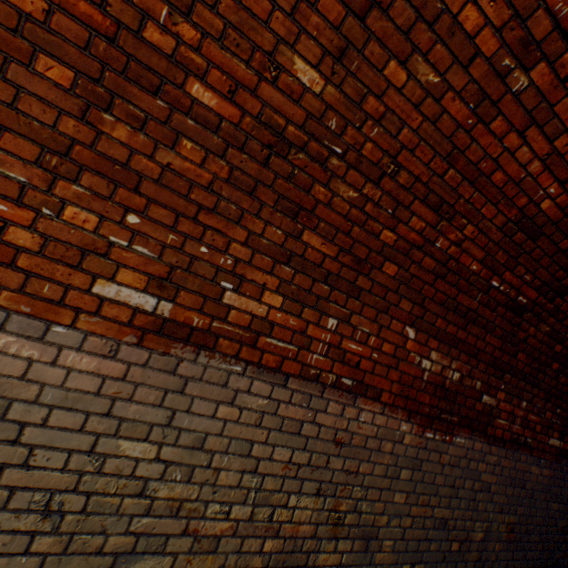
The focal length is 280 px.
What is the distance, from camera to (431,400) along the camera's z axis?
2.52 m

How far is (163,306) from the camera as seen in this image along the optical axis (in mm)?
1556

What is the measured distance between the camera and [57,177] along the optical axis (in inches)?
52.2

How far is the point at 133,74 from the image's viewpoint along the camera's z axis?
4.43 ft

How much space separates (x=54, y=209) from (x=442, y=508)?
146 inches

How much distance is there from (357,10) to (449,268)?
6.03 ft

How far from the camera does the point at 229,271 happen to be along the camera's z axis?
5.56ft

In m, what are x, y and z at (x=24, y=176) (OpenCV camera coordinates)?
(-1.17, -0.49, 1.28)

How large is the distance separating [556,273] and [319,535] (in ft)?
9.95

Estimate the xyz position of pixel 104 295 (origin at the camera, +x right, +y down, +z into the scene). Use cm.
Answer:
(-91, 6, 143)

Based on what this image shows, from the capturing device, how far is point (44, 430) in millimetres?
1340

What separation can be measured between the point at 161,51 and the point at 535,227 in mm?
2879

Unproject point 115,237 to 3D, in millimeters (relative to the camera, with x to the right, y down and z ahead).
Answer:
(-855, -237, 1444)

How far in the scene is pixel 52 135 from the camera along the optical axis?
4.28ft

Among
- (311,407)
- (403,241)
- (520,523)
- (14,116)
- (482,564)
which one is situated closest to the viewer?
(14,116)

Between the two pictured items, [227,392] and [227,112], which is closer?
[227,112]

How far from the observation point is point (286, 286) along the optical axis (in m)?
1.86

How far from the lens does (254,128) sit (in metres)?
1.57

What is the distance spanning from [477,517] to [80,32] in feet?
15.5

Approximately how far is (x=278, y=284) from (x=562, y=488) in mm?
4805

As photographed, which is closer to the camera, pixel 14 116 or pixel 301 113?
pixel 14 116

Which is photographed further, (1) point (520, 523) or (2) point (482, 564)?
(1) point (520, 523)

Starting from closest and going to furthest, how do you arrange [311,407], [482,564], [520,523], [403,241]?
1. [311,407]
2. [403,241]
3. [482,564]
4. [520,523]
